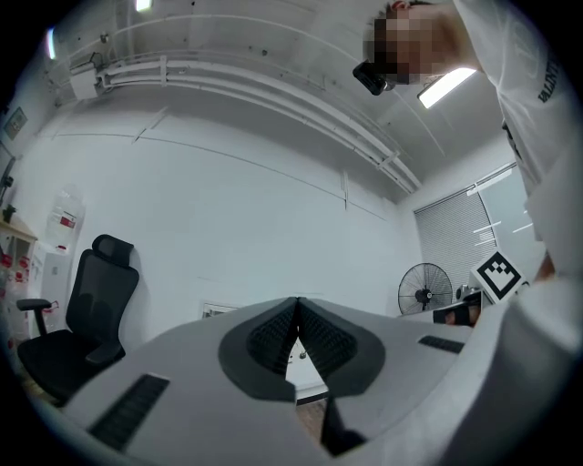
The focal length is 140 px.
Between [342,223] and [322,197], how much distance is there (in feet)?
1.158

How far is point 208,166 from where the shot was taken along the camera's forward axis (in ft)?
3.384

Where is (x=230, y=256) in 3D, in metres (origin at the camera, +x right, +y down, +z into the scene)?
(-0.439, 0.172, 0.917)

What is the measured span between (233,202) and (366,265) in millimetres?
1491

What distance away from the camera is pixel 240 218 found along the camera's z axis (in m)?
1.021

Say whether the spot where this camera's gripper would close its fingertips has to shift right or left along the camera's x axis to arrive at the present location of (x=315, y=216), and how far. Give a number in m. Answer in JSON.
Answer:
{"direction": "right", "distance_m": 0.214}

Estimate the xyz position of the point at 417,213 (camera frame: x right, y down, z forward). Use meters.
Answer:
(2.002, -0.300, 1.748)

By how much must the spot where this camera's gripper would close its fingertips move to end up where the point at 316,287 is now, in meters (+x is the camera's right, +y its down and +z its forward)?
(0.192, 0.414, 0.995)

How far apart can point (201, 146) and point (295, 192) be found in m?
1.046

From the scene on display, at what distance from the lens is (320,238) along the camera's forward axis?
4.158 ft

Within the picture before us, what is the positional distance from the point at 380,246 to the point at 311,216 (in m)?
1.067

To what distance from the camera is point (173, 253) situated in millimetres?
757

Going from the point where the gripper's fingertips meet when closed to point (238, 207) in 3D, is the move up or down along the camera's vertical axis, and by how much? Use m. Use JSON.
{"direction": "up", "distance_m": 0.253}

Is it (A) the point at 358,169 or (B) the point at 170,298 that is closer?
(B) the point at 170,298

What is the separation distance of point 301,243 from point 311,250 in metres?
0.112

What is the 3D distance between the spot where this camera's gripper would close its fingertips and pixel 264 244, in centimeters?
96.0

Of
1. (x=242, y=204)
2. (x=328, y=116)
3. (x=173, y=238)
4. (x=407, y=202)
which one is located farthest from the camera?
(x=407, y=202)

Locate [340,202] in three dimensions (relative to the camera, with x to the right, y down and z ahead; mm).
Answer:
(551, -345, 1532)

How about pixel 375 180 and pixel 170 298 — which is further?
pixel 375 180

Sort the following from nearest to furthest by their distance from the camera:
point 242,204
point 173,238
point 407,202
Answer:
point 173,238 < point 242,204 < point 407,202

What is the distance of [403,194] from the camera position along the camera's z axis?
80.96 inches

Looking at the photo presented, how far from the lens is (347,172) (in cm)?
182.0

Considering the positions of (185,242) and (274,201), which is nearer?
(185,242)

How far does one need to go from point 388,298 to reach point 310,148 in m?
2.191

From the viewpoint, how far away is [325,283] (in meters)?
1.150

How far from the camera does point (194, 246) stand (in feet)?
2.733

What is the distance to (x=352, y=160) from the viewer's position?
200.3 centimetres
